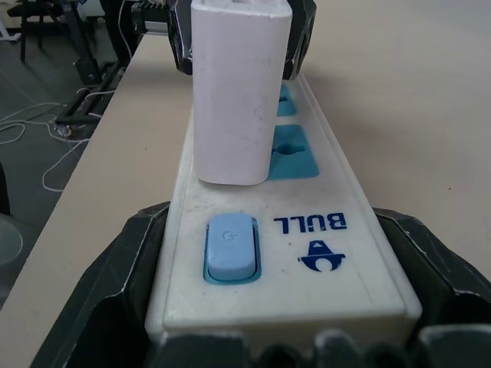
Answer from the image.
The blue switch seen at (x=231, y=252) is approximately 1.1 centimetres in width.
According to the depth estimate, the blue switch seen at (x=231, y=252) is 6.8 centimetres from the camera.
